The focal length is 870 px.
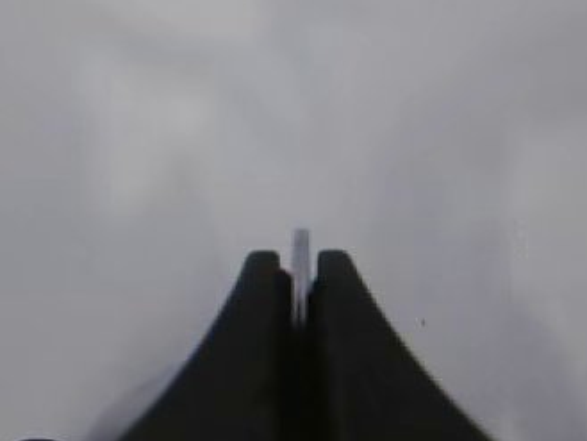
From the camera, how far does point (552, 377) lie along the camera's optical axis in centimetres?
23.3

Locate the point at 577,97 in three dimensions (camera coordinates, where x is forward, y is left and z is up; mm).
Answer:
(251, -82, 36)

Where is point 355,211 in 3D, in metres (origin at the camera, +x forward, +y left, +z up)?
(0.258, -0.018, 0.003)

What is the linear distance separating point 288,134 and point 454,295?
70mm

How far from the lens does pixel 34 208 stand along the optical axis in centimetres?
28.5

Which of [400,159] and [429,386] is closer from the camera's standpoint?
[429,386]

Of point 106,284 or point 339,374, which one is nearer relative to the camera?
point 339,374

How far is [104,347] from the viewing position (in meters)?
0.27

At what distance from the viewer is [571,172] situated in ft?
0.80

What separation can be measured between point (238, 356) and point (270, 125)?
0.18 metres

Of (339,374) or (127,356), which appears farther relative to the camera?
(127,356)

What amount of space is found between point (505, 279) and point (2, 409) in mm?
152

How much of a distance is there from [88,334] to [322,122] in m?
0.10

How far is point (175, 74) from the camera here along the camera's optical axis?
11.21 inches

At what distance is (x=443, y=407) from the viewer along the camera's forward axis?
0.08 m

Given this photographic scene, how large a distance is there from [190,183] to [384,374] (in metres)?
0.19

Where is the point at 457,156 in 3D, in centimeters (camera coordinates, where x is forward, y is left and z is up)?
(25.5, -4.8, 1.9)

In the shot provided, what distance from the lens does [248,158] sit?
0.887ft

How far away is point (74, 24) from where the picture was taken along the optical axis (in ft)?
0.98

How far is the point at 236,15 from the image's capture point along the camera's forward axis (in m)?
0.28

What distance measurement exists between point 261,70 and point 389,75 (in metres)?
0.04
